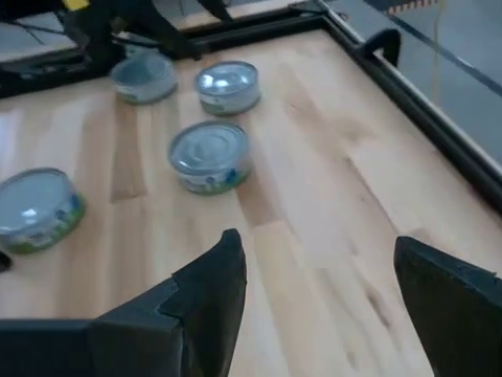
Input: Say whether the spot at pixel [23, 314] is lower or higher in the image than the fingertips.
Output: lower
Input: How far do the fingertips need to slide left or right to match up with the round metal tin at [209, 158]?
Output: left: 0.096 m
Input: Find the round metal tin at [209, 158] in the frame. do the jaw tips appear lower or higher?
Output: lower
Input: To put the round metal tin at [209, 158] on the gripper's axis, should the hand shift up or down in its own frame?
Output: down
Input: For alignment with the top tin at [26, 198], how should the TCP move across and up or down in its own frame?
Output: left: 0.272 m, then down: 0.067 m
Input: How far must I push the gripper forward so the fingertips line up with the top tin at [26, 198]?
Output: 0.210 m
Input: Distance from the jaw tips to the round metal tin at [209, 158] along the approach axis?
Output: 0.244 m
